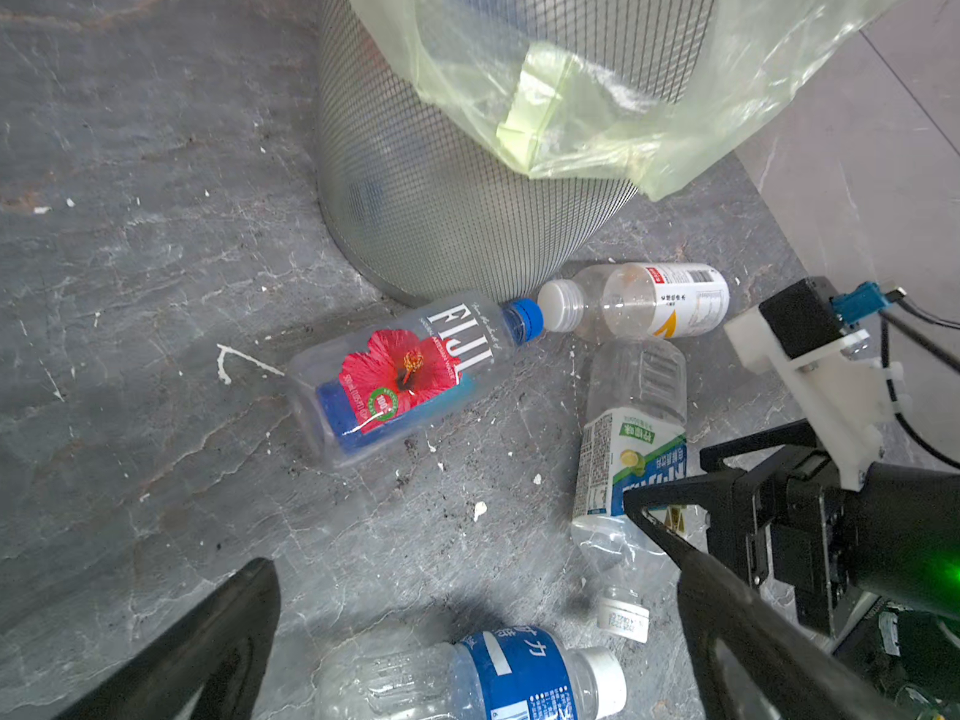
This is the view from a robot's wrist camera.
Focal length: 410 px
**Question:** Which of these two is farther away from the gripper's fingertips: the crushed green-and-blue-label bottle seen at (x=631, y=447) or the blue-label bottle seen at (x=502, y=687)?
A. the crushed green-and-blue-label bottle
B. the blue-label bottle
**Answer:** A

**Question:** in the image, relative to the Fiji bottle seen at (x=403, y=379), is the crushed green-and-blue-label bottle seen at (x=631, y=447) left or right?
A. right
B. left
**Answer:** A

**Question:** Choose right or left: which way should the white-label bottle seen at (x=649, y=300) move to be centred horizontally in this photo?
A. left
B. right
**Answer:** A

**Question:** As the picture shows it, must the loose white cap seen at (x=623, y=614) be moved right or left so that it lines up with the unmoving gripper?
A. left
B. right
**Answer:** A

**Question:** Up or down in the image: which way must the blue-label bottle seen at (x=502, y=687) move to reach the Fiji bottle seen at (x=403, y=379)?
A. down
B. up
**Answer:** B

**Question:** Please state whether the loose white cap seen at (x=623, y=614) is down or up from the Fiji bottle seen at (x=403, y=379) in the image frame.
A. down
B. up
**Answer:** A

